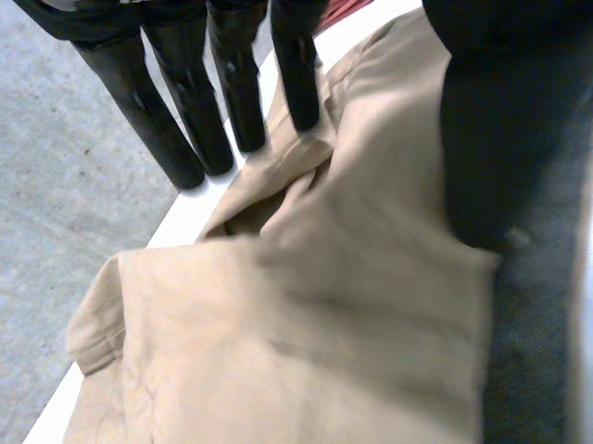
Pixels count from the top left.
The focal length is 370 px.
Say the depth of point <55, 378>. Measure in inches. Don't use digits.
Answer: Twenty-two inches.
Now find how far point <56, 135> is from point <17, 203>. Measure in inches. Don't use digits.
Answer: Five inches.
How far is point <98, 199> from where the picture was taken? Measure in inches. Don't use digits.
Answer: Twenty-four inches.
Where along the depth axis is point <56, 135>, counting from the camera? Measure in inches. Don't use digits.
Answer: Twenty-three inches.
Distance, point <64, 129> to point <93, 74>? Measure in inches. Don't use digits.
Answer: Five inches.
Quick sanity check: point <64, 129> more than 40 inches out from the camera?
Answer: No.
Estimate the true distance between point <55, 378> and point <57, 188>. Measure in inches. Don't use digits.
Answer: Twelve inches.
